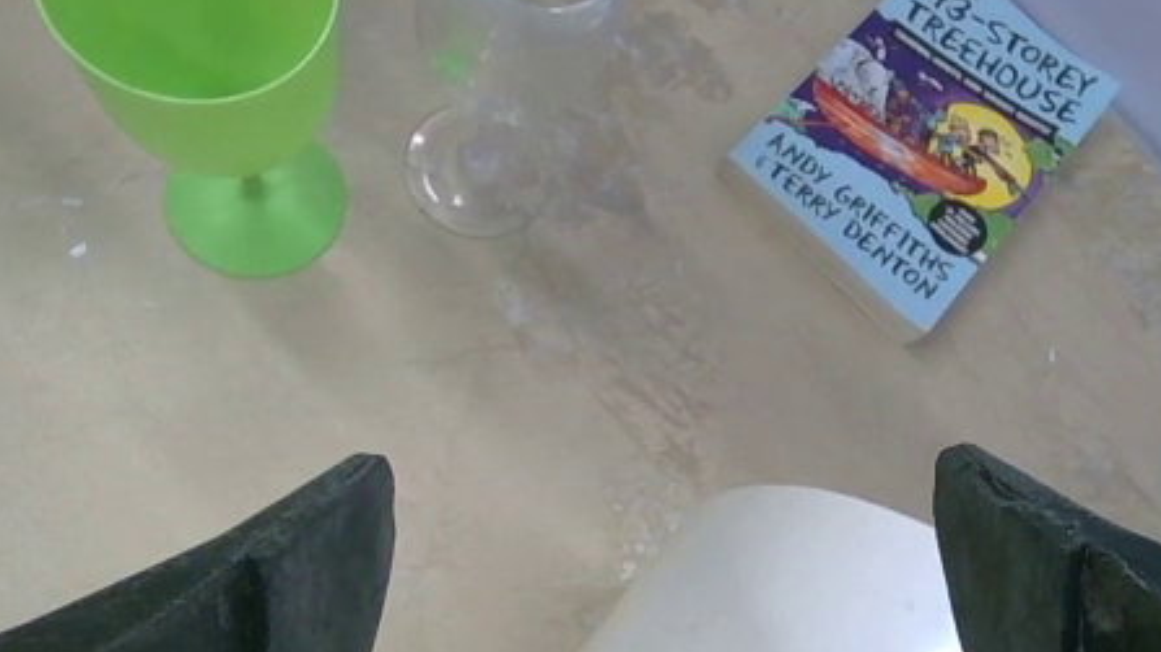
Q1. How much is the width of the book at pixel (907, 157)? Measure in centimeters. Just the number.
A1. 13.0

